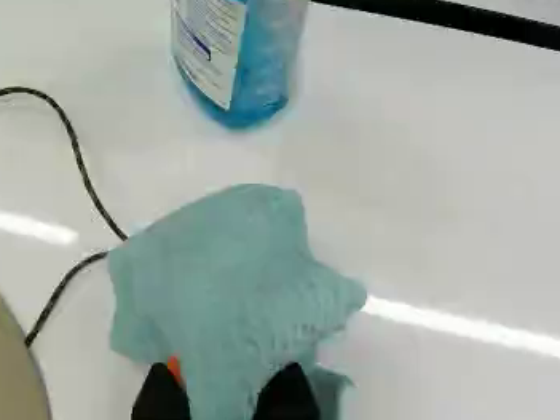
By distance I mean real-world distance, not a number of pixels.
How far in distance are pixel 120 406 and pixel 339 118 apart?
25.8cm

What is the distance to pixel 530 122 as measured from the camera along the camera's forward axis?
358 mm

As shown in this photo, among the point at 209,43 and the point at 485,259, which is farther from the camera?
the point at 485,259

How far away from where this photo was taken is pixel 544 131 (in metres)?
0.355

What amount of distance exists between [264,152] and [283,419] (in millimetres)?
210

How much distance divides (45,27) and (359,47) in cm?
26.1

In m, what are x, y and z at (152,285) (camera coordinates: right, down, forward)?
(-0.054, 0.031, 0.152)

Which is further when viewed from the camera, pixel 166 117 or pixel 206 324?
pixel 166 117

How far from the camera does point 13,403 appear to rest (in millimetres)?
171

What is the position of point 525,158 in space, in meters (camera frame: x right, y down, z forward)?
(0.185, -0.035, 0.337)

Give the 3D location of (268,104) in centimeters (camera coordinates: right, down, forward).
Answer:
(-1.0, -7.2, 29.2)

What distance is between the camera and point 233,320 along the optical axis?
0.131 meters

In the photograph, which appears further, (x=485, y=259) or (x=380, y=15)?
(x=380, y=15)

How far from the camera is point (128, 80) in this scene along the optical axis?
306mm

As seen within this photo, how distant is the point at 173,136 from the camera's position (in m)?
0.287

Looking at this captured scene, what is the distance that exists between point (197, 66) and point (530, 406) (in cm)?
30.0

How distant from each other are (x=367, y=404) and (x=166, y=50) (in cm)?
30.2

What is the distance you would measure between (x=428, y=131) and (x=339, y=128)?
0.070 meters

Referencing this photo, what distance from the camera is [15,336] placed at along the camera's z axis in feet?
0.625

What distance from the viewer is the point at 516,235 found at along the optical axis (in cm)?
29.8

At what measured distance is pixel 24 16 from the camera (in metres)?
0.321

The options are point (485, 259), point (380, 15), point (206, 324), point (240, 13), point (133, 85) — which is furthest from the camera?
point (380, 15)

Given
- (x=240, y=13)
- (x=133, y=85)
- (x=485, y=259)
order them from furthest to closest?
1. (x=133, y=85)
2. (x=485, y=259)
3. (x=240, y=13)
